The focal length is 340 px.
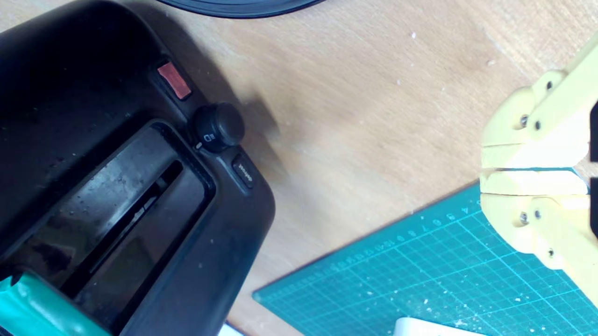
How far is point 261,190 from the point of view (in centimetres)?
31.3

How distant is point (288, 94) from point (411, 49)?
104mm

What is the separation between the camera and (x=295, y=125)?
0.317 meters

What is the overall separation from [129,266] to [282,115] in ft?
0.583

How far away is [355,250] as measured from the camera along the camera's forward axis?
0.396 meters

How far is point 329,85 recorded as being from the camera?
282mm

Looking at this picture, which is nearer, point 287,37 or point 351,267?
point 287,37

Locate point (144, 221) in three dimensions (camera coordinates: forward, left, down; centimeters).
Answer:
(21.8, 9.0, 2.8)

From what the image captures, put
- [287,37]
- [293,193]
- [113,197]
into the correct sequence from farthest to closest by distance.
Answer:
[293,193] → [287,37] → [113,197]

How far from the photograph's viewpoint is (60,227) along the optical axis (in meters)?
0.180

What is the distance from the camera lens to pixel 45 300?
0.139 meters

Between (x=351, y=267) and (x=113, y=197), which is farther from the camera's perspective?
(x=351, y=267)

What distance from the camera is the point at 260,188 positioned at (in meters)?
0.312

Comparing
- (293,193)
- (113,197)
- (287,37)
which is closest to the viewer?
(113,197)

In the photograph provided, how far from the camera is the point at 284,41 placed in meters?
0.272

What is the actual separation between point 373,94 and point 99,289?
22.7 centimetres

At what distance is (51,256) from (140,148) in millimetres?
81

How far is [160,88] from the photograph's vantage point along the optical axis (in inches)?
9.83

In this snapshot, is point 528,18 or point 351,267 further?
point 351,267

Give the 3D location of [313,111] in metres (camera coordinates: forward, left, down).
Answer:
(0.302, -0.021, -0.057)

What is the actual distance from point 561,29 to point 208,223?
0.857 feet

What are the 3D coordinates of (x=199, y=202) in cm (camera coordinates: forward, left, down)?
(25.5, 6.6, 2.0)

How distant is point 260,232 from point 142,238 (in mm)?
111
